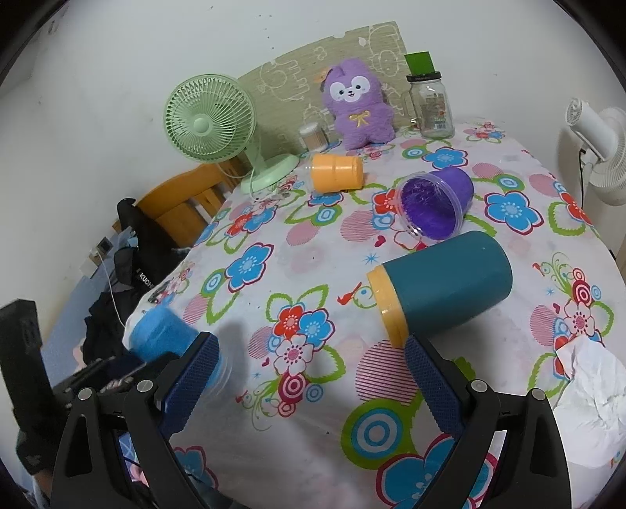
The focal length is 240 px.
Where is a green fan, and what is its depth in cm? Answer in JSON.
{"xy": [209, 119], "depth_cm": 38.7}
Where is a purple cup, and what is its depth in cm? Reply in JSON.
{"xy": [433, 202], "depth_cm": 25.2}
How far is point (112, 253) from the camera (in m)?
1.027
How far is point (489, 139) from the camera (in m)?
0.323
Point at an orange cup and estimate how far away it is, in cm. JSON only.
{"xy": [333, 174], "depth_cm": 34.2}
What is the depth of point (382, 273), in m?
0.164
